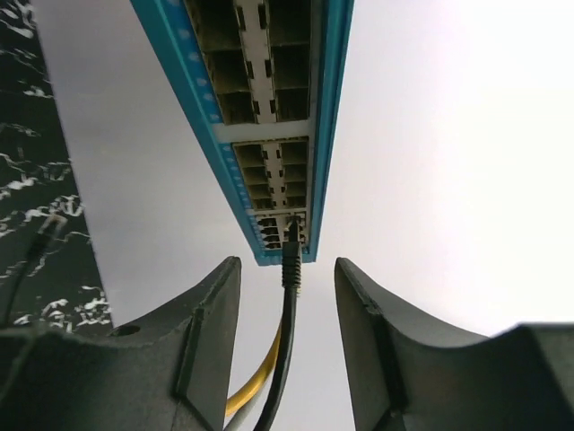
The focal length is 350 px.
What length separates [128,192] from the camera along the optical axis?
45.1 cm

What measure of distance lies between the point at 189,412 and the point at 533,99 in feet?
1.658

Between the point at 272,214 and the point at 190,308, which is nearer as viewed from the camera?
the point at 190,308

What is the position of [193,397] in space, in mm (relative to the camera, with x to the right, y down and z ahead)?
(-21, 39, 77)

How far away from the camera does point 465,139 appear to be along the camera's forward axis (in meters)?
0.426

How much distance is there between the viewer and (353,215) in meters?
0.438

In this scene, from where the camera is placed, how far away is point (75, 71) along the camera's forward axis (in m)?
0.417

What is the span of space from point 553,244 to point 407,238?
19.6 cm

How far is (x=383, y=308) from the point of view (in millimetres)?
89

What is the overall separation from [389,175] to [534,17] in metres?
0.237

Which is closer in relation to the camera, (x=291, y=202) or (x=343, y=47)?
(x=343, y=47)

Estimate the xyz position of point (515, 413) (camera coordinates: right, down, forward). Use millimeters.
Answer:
(23, 20, 36)

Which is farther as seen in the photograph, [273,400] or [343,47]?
[273,400]

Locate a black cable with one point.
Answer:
(289, 305)

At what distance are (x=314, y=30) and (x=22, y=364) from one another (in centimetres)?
7.7

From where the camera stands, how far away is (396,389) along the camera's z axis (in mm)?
63

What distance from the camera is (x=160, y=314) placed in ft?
0.285

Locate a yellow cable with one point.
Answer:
(260, 382)

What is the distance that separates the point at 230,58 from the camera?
0.087 m
